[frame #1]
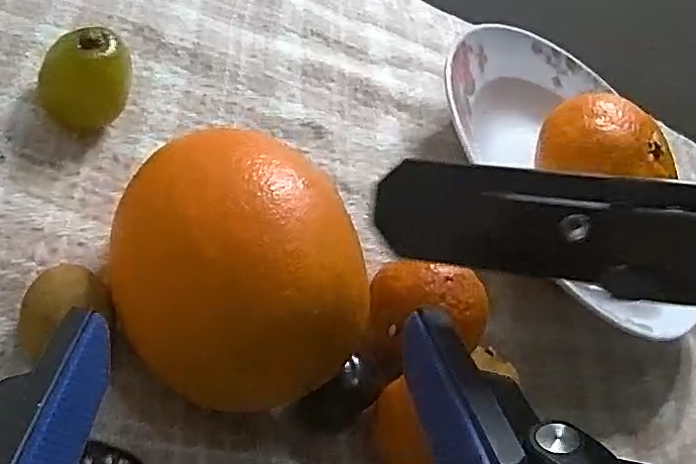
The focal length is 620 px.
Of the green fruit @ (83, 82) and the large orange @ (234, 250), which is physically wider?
the large orange
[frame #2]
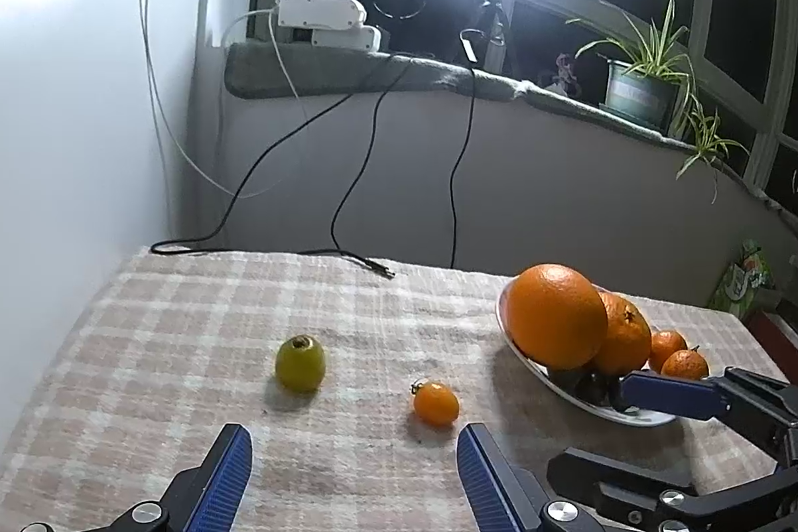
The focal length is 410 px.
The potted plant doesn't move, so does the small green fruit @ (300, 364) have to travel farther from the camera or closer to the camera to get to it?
farther
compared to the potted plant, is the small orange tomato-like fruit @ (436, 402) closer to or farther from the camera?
closer
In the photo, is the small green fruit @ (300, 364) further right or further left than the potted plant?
left
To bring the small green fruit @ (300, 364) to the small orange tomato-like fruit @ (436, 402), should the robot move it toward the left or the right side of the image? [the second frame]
right
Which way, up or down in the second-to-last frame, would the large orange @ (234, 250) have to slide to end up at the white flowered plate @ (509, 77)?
up
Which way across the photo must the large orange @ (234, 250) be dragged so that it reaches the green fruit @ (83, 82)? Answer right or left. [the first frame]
left
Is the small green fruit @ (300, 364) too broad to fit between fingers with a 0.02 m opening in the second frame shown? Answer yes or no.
yes
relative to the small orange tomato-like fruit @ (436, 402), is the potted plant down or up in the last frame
up
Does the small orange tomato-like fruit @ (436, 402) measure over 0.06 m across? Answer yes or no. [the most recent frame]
no
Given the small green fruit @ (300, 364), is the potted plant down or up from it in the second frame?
up
